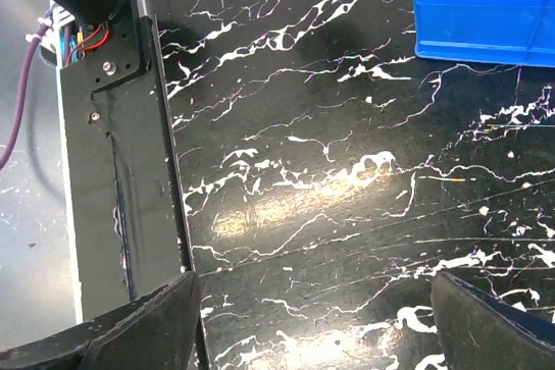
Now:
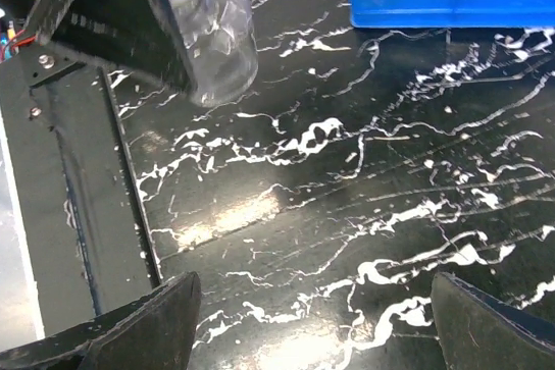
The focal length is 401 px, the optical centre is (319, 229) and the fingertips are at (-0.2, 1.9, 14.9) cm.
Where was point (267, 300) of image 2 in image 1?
[301, 332]
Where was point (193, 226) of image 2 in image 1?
[234, 247]
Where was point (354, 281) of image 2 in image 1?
[392, 325]
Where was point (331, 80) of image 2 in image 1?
[387, 110]
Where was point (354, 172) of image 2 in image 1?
[402, 210]
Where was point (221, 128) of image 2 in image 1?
[271, 150]
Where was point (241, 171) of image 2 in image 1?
[286, 197]
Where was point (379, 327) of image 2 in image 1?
out of view
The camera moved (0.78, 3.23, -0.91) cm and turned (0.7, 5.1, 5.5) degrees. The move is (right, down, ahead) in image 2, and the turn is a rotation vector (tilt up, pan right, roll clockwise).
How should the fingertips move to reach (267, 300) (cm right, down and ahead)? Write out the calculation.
Match in image 1: (301, 332)
Lens distortion: small
With the camera's turn undone = (301, 332) rotated by (-0.7, -5.1, -5.5) degrees = (275, 341)
Shift in y = 341 - 300 = 41 px
Pixels from centre = 341 - 229 = 112 px
Depth = (focal length * move down - pixels from centre * move ahead) / shift = (401 * 3.23 - 112 * (-0.91)) / 41 = (1295.23 - (-101.92)) / 41 = 1397.15 / 41 = 34.1 cm
Right of the camera = (x - centre x) * depth / focal length = (267 - 319) * 34.1 / 401 = -4.4 cm
Down from the camera = (y - centre y) * depth / focal length = (300 - 229) * 34.1 / 401 = 6.0 cm
From the fingertips = (right, down, depth) - fingertips = (-4.4, 6.0, 34.1) - (-0.2, 1.9, 14.9) = (-4.2, 4.1, 19.2) cm
Between the fingers? no
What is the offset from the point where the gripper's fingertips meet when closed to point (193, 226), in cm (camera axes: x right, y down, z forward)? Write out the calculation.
Match in image 1: (234, 247)
Lens distortion: small
With the camera's turn undone = (234, 247) rotated by (-0.7, -5.1, -5.5) degrees = (198, 262)
Shift in y = 262 - 226 = 36 px
Pixels from centre = 262 - 229 = 33 px
Depth = (focal length * move down - pixels from centre * move ahead) / shift = (401 * 3.23 - 33 * (-0.91)) / 36 = (1295.23 - (-30.03)) / 36 = 1325.26 / 36 = 36.8 cm
Right of the camera = (x - centre x) * depth / focal length = (193 - 319) * 36.8 / 401 = -11.6 cm
Down from the camera = (y - centre y) * depth / focal length = (226 - 229) * 36.8 / 401 = -0.3 cm
From the fingertips = (right, down, depth) - fingertips = (-11.6, -0.3, 36.8) - (-0.2, 1.9, 14.9) = (-11.4, -2.2, 21.9) cm
Between the fingers? no
